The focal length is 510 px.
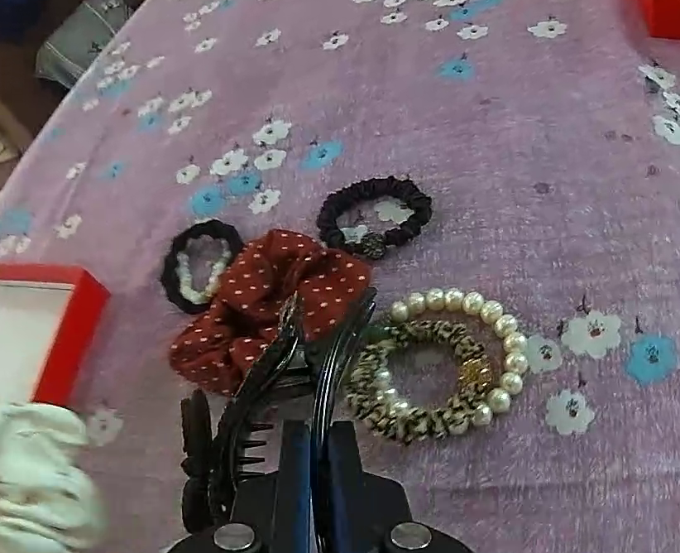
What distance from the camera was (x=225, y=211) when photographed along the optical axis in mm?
311

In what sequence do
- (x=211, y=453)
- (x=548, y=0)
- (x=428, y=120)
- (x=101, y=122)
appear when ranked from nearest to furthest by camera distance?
(x=211, y=453)
(x=428, y=120)
(x=548, y=0)
(x=101, y=122)

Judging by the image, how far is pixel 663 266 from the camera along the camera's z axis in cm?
20.0

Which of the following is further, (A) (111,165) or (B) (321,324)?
(A) (111,165)

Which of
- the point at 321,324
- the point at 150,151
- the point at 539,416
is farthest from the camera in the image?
the point at 150,151

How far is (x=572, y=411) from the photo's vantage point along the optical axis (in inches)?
7.25

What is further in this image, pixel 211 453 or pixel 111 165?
pixel 111 165

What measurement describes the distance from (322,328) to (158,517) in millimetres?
124

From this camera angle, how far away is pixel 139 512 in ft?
0.726

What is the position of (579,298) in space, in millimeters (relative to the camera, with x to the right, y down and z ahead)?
(106, 9, 208)

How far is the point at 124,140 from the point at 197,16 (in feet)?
0.670

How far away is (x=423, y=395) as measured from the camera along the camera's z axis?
0.693 feet

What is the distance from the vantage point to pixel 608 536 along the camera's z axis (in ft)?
0.503

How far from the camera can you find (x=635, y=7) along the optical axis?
11.52 inches

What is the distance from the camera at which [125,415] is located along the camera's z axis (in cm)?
25.5

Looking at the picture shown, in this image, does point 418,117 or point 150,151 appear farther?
point 150,151

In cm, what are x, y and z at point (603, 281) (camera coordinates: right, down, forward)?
(11.9, 0.1, 20.8)

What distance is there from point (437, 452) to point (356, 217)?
133mm

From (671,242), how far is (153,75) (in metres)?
0.467

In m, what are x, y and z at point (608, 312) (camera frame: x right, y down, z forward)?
(0.117, 0.014, 0.199)

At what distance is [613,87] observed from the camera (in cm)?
26.2

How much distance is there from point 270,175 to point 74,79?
5.125 feet
